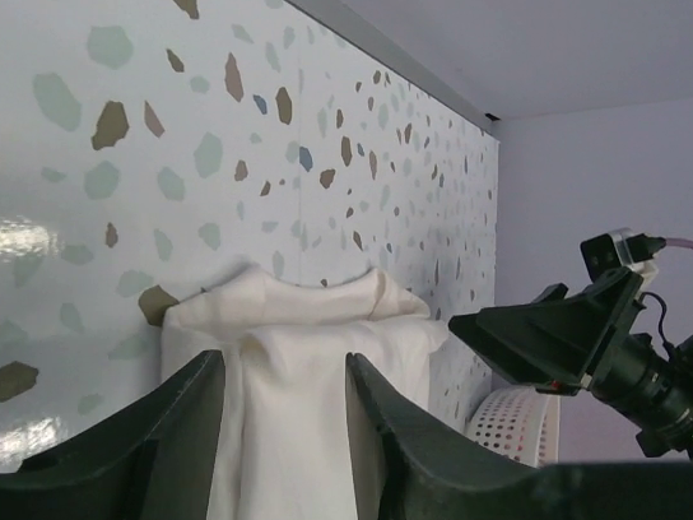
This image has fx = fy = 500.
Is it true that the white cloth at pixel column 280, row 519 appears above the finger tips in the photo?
No.
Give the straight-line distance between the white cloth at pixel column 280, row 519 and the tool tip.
Around 107mm to the white cloth at pixel column 280, row 519.
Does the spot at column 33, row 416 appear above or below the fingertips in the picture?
The spot at column 33, row 416 appears below the fingertips in the picture.
